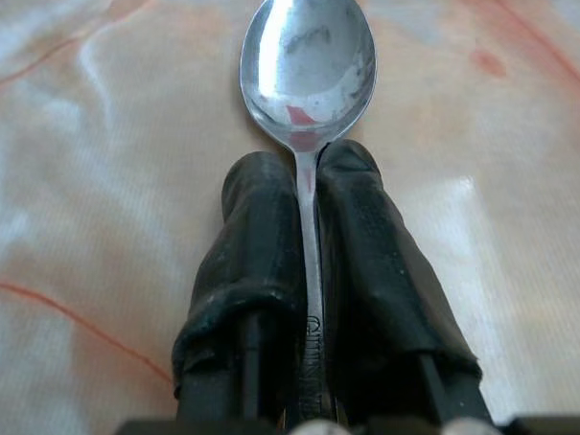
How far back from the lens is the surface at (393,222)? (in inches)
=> ~2.6 inches
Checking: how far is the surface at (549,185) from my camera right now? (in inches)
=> ~4.1 inches
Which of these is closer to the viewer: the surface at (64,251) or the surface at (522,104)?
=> The surface at (64,251)
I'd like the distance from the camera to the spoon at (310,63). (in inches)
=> ~4.2 inches
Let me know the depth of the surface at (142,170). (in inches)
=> ~4.1 inches
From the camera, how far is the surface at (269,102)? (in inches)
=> ~4.3 inches
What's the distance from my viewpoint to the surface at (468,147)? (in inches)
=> ~4.4 inches
